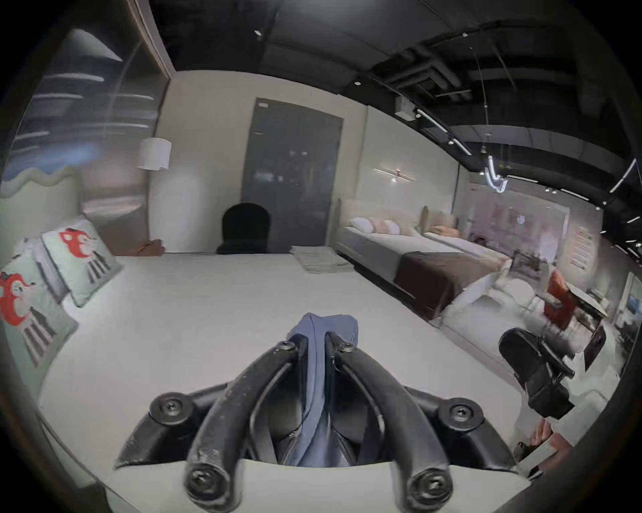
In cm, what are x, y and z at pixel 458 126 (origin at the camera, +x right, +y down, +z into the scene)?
(273.5, -258.8, 253.3)

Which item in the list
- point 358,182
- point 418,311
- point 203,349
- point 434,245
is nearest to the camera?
point 203,349

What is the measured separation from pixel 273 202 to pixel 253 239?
1.11m

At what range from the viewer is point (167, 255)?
0.94m

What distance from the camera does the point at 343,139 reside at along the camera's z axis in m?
2.73

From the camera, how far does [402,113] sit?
111.16 inches

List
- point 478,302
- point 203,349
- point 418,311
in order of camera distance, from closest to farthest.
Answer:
point 203,349, point 418,311, point 478,302

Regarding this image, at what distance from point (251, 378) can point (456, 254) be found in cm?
295.4

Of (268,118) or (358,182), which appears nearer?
(268,118)

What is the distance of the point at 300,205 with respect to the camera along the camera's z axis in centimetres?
283.7

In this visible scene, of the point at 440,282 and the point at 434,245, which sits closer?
the point at 440,282

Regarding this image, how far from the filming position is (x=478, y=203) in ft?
15.79

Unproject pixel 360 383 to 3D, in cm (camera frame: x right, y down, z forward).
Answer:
(1.6, 5.2, 6.4)

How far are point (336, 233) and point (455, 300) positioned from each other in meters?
2.10

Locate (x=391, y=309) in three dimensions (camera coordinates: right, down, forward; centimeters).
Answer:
(31.4, 24.0, 79.4)

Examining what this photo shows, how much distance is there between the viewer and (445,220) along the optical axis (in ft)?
14.58

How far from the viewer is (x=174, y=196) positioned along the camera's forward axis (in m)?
1.93

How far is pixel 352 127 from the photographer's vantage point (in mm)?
2713

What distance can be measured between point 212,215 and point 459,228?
671.7 centimetres

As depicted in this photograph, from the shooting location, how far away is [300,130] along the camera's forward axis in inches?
94.94

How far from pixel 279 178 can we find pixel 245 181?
494mm

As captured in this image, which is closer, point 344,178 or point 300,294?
point 300,294

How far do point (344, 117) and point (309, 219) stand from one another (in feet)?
6.08
